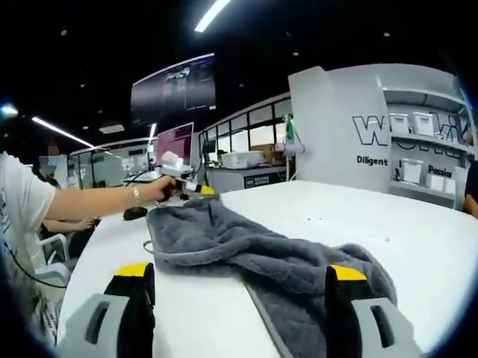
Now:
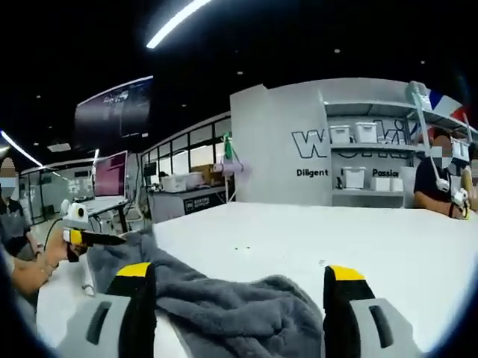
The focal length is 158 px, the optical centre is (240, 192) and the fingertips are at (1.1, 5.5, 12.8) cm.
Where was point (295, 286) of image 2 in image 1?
[369, 255]
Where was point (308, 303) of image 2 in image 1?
[382, 271]
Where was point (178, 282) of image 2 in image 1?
[264, 238]
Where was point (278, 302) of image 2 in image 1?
[361, 265]
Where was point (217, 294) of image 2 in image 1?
[306, 250]
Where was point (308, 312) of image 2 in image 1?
[382, 278]
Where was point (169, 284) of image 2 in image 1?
[254, 240]
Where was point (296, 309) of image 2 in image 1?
[373, 274]
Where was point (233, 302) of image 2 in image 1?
[320, 260]
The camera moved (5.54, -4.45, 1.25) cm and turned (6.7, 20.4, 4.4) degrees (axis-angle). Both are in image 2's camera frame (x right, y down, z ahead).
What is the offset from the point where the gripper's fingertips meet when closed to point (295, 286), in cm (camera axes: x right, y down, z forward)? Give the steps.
Match in image 1: (369, 255)
Lens distortion: too large to triangulate
Depth by eye ≈ 22.5 cm
Right of the camera ≈ 9.5 cm
Down from the camera ≈ 16.3 cm
Offset = (right, down, depth) − fingertips = (9.5, 16.3, 22.5) − (1.1, 5.5, 12.8) = (8.4, 10.8, 9.7) cm
Between the fingers? no
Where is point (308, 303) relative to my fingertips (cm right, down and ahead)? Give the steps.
Match in image 1: (382, 271)
Lens distortion: too large to triangulate
Depth by eye ≈ 17.7 cm
Right of the camera ≈ 10.3 cm
Down from the camera ≈ 16.8 cm
Offset = (right, down, depth) − fingertips = (10.3, 16.8, 17.7) − (1.1, 5.5, 12.8) = (9.2, 11.3, 4.9) cm
Between the fingers? no
